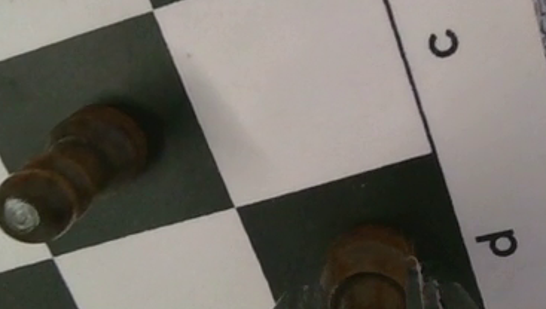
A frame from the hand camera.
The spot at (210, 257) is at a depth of 4.8 inches.
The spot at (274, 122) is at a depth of 4.3 inches.
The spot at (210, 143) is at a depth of 4.5 inches.
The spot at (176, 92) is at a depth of 4.4 inches.
